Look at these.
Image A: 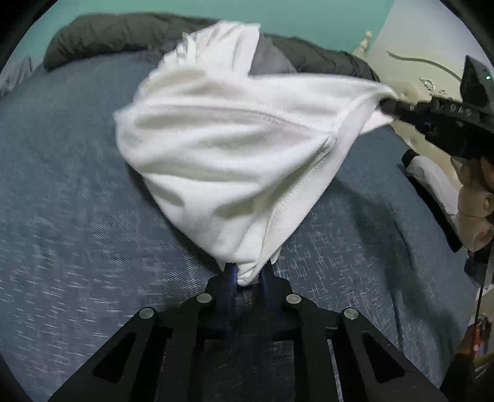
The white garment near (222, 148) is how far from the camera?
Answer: 10.3 centimeters
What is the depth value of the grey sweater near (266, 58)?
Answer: 33.0 centimeters
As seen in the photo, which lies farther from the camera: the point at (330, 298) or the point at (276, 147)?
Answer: The point at (330, 298)
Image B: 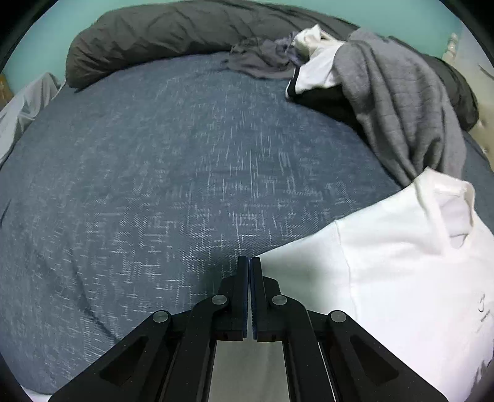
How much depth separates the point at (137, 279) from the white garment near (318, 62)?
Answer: 9.5 centimeters
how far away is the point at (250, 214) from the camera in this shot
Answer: 14.7 centimeters
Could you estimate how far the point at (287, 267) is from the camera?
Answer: 12.7 centimeters
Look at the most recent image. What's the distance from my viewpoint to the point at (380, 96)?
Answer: 15.9 centimeters
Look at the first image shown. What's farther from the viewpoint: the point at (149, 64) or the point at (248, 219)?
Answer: The point at (149, 64)
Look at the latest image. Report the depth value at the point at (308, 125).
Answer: 21.6 centimeters
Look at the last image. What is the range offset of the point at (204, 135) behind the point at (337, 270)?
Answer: 6.5 centimeters
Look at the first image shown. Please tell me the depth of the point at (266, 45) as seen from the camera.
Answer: 32.8 centimeters
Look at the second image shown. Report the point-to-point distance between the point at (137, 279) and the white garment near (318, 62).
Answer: 34.4 centimeters
